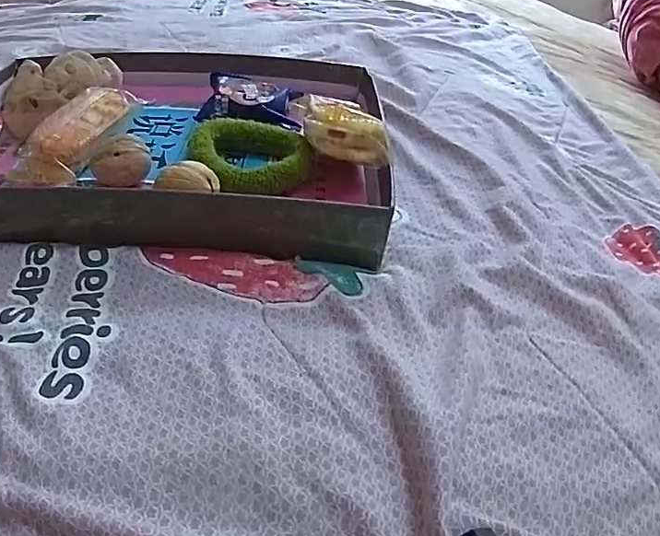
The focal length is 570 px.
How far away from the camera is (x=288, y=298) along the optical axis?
0.841 ft

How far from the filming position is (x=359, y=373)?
0.213 metres

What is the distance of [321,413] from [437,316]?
0.286 ft

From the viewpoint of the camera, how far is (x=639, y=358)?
9.72 inches

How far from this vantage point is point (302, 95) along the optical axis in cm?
42.2

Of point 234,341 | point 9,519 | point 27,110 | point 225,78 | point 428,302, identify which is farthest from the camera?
point 225,78

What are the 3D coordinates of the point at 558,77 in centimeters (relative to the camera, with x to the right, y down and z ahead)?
(27.9, -23.5, 61.8)

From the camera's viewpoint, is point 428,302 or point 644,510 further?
point 428,302

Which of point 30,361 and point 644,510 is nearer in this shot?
point 644,510

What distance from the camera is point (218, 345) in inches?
8.55

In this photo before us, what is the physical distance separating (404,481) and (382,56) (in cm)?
47.7

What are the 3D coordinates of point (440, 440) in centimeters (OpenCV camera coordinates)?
(4.0, 5.8, 18.8)

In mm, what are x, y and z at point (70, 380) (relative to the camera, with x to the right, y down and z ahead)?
(-98, 41, 195)

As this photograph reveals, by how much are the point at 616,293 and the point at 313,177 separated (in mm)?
190

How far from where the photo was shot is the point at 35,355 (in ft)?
0.673

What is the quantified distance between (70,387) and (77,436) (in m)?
0.029

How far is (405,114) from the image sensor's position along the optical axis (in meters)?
0.443

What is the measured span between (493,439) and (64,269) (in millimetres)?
213

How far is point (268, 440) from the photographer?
180 mm

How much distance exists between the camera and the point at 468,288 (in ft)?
0.893

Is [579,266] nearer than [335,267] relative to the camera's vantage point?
No

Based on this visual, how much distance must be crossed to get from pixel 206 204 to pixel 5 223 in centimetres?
11.3

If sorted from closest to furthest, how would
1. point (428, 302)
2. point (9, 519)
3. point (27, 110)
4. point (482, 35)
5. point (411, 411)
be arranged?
point (9, 519), point (411, 411), point (428, 302), point (27, 110), point (482, 35)
